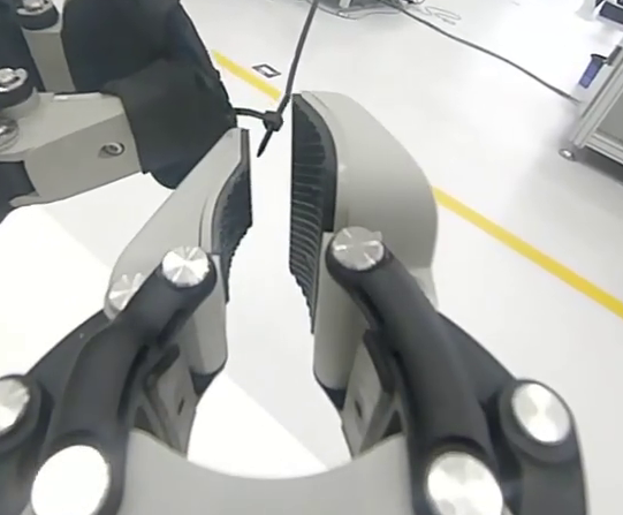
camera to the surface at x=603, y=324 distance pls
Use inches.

About 75.8 inches.

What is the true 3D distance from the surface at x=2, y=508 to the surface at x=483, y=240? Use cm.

About 211.4 centimetres.

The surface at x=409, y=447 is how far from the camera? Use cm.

About 7.3 centimetres.

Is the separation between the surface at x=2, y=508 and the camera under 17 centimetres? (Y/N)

Y.

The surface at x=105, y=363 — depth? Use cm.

About 7.9 centimetres.

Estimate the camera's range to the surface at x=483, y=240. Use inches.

About 81.2 inches.

